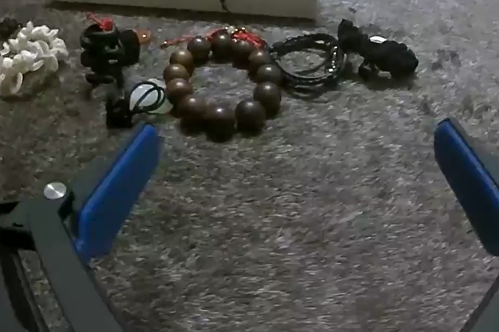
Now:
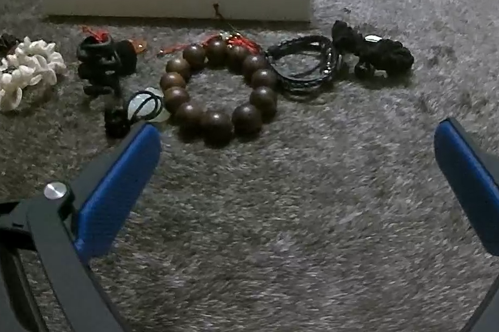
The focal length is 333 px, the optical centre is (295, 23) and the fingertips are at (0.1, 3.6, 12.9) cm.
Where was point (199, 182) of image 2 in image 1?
[200, 176]
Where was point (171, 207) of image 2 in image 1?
[171, 199]
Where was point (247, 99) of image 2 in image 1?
[250, 94]
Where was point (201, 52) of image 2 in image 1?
[206, 45]
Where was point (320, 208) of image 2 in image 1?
[321, 206]
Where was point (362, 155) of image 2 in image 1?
[364, 154]
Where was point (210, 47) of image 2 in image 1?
[215, 40]
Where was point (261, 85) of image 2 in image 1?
[265, 81]
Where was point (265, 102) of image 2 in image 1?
[269, 98]
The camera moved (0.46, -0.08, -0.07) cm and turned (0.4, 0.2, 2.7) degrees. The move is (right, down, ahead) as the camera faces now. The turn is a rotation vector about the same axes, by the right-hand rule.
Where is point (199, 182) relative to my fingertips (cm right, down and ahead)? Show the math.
Match in image 1: (200, 176)
Lens distortion: too large to triangulate
Estimated depth: about 16.9 cm
Right of the camera: about -5.5 cm
Down from the camera: about 9.1 cm
Offset = (right, down, depth) - fingertips = (-5.5, 9.1, 16.9) - (0.1, 3.6, 12.9) = (-5.6, 5.5, 4.0) cm
Between the fingers? no
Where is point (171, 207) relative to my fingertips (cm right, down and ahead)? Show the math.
Match in image 1: (171, 199)
Lens distortion: too large to triangulate
Estimated depth: about 15.2 cm
Right of the camera: about -6.8 cm
Down from the camera: about 10.0 cm
Offset = (right, down, depth) - fingertips = (-6.8, 10.0, 15.2) - (0.1, 3.6, 12.9) = (-6.9, 6.4, 2.3) cm
Between the fingers? no
